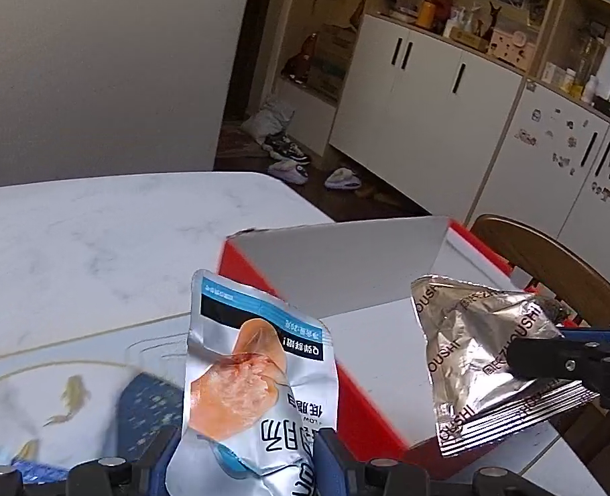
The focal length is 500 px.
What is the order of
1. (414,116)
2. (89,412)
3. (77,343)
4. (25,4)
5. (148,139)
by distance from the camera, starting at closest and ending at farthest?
(89,412), (77,343), (25,4), (148,139), (414,116)

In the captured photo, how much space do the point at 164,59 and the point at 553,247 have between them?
1007mm

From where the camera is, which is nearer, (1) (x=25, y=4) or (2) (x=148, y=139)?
(1) (x=25, y=4)

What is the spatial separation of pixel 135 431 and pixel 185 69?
1.139 metres

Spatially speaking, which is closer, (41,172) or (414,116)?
(41,172)

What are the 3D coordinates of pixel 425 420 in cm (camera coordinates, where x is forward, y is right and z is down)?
(41.4, 10.8, 14.7)

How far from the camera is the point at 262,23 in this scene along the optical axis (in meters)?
3.016

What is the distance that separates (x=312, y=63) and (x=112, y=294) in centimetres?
266.7

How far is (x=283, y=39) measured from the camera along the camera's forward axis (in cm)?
298.6

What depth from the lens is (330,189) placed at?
2.717 metres

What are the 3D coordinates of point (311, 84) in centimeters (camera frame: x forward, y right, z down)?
(287.4, 5.2, -96.3)

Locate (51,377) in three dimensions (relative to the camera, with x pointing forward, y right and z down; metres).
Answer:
(0.341, -0.193, 0.095)

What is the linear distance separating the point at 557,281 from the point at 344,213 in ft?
5.726

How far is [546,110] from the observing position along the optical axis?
181.2cm

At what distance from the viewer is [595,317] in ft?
2.483

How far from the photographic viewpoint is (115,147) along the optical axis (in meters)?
1.256

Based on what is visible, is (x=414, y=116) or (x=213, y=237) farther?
(x=414, y=116)

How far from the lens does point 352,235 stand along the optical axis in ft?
1.491

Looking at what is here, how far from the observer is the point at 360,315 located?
516mm

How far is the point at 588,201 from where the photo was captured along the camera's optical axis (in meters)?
1.724

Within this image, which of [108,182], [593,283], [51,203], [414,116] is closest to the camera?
[51,203]

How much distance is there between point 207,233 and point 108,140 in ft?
2.660

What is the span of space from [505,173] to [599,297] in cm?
134.6
